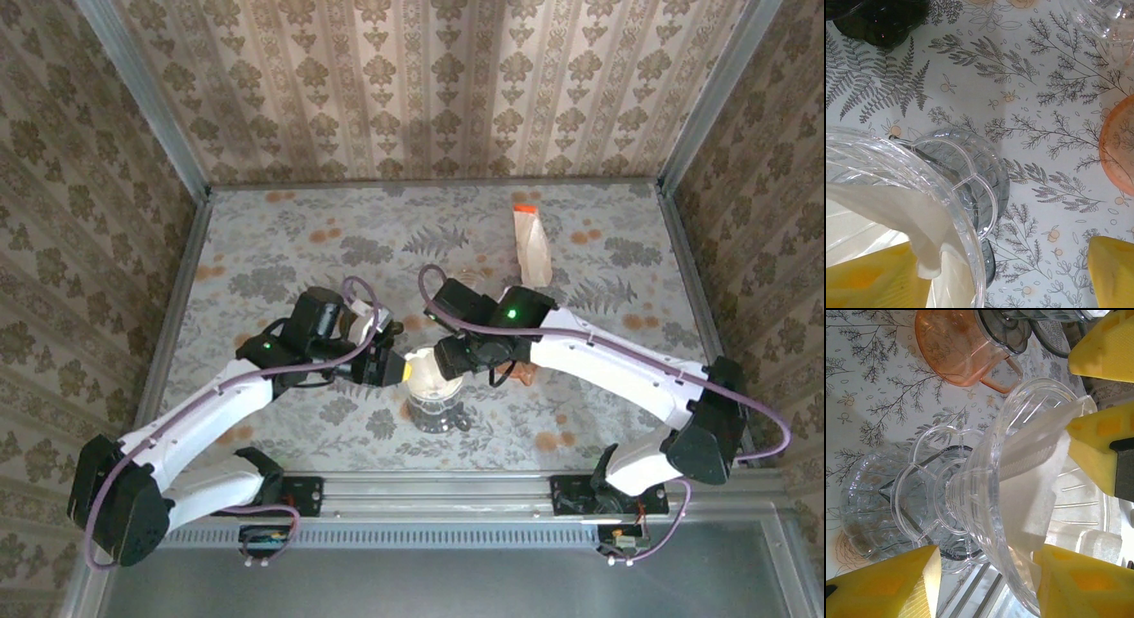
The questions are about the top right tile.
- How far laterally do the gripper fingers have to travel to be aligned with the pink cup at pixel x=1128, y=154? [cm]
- right by 11.8 cm
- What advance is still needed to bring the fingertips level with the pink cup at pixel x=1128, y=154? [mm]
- 150 mm
